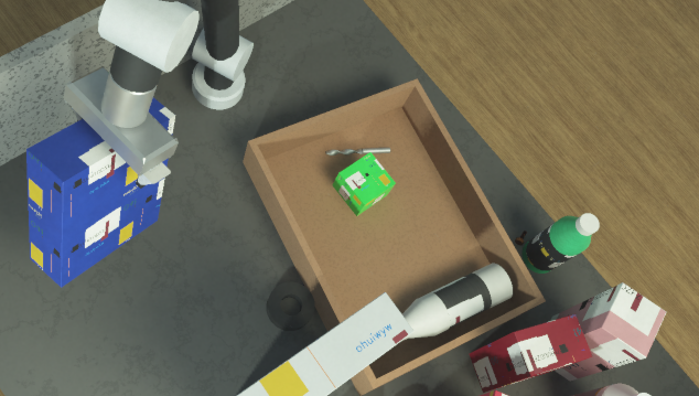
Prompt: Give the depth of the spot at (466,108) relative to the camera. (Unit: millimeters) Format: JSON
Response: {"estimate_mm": 2089}

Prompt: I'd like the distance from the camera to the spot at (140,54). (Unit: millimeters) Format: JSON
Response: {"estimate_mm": 695}

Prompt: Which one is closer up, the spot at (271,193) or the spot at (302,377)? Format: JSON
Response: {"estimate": "spot at (302,377)"}

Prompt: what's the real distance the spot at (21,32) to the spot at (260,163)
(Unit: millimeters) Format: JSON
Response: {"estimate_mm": 1069}

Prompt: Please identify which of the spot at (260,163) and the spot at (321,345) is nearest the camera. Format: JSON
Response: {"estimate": "spot at (321,345)"}

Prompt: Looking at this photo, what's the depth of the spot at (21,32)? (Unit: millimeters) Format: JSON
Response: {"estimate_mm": 1870}

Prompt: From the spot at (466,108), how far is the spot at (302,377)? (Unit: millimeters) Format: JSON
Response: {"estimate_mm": 1419}

